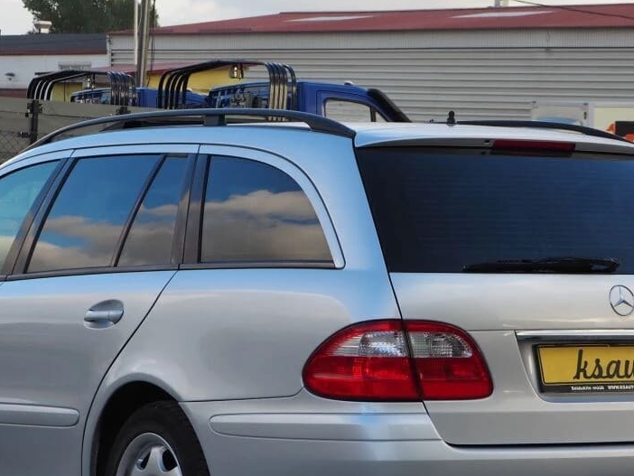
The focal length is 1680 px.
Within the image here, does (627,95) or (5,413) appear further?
(627,95)

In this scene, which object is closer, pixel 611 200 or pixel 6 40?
pixel 611 200

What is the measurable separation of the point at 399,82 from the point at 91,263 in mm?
39203

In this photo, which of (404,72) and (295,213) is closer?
(295,213)

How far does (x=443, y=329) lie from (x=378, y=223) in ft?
1.26

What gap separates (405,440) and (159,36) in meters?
45.4

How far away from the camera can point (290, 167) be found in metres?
5.22

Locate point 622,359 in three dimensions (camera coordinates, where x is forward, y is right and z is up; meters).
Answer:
(4.90, 0.89, -0.36)

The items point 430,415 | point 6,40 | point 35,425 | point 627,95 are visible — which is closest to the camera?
point 430,415

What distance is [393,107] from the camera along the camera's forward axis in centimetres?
1627

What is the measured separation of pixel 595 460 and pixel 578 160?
1031 mm

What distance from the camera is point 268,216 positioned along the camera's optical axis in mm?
5219

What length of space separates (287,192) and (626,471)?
1327 millimetres

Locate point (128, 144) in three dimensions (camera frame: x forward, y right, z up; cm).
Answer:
(594, -67, 33)

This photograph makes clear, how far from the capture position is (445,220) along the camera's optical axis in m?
4.94

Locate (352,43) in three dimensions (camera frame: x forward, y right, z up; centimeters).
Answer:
(4522, 95, 520)

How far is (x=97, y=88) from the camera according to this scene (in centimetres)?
2300

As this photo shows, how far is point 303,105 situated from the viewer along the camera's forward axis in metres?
16.6

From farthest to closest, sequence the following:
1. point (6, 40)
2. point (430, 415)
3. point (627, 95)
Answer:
point (6, 40)
point (627, 95)
point (430, 415)

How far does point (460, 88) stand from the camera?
43.8 metres

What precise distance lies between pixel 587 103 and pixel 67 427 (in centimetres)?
3353

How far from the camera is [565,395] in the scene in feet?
15.8

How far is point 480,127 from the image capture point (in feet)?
17.7
